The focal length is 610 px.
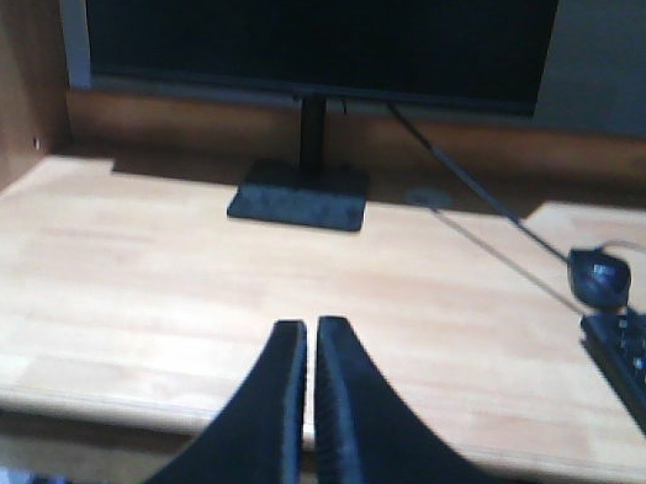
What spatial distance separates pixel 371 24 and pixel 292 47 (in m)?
0.10

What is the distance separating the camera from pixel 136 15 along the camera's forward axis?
2.325 feet

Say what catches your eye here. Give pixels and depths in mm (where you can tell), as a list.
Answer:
- light wooden desk [102,280]: 642 mm
- black cable [476,187]
- black mouse [598,275]: 664 mm
- dark monitor [323,8]: 679 mm

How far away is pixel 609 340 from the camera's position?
565mm

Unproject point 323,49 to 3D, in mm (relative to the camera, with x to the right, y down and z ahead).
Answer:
(1, -224, 700)

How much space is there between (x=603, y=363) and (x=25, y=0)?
794 millimetres

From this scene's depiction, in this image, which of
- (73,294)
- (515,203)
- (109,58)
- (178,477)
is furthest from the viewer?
(515,203)

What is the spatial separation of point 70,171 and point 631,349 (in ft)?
2.39

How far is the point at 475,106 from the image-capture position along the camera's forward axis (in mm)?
704

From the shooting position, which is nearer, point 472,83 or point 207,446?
point 207,446

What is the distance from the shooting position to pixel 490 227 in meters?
0.80

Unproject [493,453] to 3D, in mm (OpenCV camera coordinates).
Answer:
(131, 163, 487)

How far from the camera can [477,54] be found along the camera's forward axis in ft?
2.24

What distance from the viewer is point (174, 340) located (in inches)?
22.46

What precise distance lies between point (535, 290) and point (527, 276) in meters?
0.03

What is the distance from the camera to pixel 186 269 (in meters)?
0.67

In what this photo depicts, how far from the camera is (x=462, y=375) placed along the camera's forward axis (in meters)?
0.56

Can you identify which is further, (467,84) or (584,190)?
(584,190)
